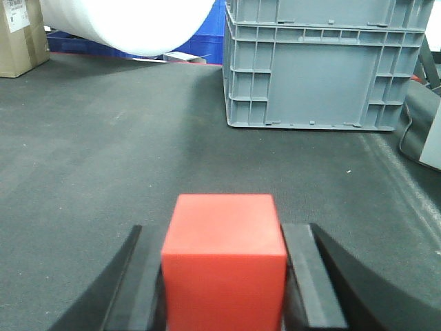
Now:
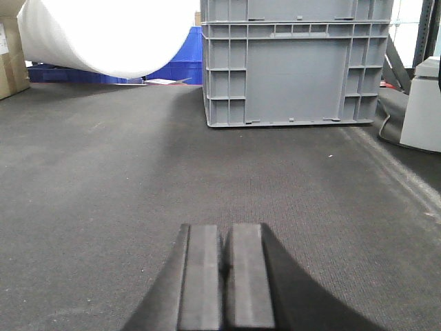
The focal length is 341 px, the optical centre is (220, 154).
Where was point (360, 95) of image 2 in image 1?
[385, 103]
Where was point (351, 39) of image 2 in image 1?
[382, 47]
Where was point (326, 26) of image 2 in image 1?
[357, 33]
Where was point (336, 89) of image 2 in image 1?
[361, 95]
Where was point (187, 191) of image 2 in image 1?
hidden
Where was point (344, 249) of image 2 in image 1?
hidden
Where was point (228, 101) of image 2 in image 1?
[250, 103]
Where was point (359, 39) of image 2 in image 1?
[390, 47]
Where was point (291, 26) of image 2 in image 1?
[321, 31]
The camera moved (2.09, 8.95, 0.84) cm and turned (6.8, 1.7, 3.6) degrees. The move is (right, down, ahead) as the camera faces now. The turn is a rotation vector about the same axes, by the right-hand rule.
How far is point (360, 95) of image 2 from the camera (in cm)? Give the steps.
Same point in image 1: (385, 103)
Lens distortion: small
With the camera's turn undone = (385, 103) rotated by (-6.8, -1.7, -3.6) degrees = (369, 135)
Shift in y = 135 − 95 = 40 px
Pixels from centre = 135 − 154 = -19 px
Depth = (focal length × move down − pixels from centre × move ahead) / shift = (341 × 8.95 − (-19) × 0.84) / 40 = (3051.95 − (-15.96)) / 40 = 3067.91 / 40 = 76.7 cm
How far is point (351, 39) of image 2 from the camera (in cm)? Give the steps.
Same point in image 1: (382, 47)
Lens distortion: small
With the camera's turn undone = (382, 47) rotated by (-6.8, -1.7, -3.6) degrees = (360, 82)
Shift in y = 82 − 39 = 43 px
Pixels from centre = 82 − 154 = -72 px
Depth = (focal length × move down − pixels from centre × move ahead) / shift = (341 × 8.95 − (-72) × 0.84) / 43 = (3051.95 − (-60.48)) / 43 = 3112.43 / 43 = 72.4 cm
